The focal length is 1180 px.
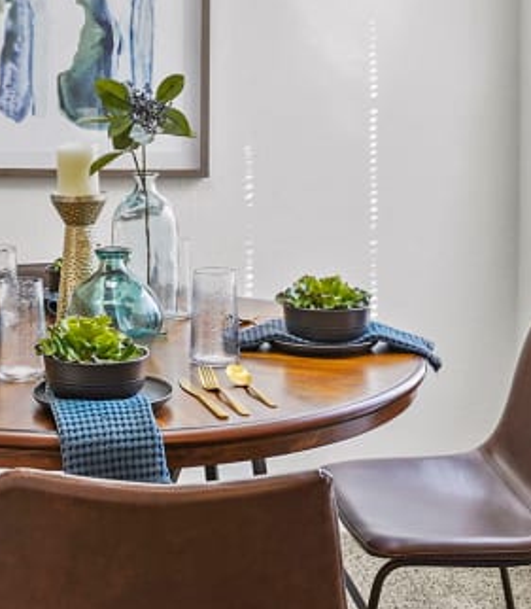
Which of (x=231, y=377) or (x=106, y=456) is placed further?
(x=231, y=377)

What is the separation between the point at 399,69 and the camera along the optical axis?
344cm

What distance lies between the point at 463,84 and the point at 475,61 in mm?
72

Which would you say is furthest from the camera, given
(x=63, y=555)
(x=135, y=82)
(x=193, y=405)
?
(x=135, y=82)

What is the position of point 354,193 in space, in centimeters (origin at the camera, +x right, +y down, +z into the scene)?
(26, -32, 347)

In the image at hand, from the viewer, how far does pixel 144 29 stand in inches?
131

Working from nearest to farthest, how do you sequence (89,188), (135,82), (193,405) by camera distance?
(193,405) → (89,188) → (135,82)

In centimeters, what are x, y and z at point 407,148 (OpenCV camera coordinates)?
(41, -46, 347)

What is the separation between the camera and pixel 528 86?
134 inches

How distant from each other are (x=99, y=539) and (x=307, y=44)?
7.51ft

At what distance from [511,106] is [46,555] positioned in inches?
96.5

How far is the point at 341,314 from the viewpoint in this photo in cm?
221

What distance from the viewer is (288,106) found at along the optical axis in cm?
341

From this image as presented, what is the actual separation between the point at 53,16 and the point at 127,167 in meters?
0.48

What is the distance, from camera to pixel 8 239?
3.39 metres

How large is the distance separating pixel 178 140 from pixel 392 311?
2.62 feet

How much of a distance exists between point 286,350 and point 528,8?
164 cm

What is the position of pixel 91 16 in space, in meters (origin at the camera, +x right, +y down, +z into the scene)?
(-0.49, -0.82, 3.29)

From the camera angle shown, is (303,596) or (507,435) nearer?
(303,596)

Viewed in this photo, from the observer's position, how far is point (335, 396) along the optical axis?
75.4 inches

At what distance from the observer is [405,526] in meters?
2.12

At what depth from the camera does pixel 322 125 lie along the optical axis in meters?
3.44

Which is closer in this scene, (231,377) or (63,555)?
(63,555)
